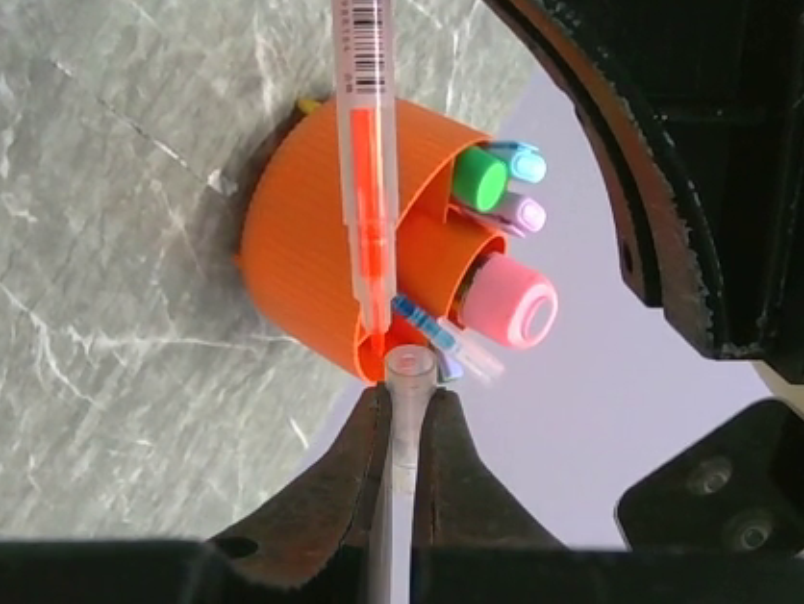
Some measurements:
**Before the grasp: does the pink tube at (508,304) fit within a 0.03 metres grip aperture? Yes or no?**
No

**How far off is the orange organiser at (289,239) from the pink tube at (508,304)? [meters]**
0.112

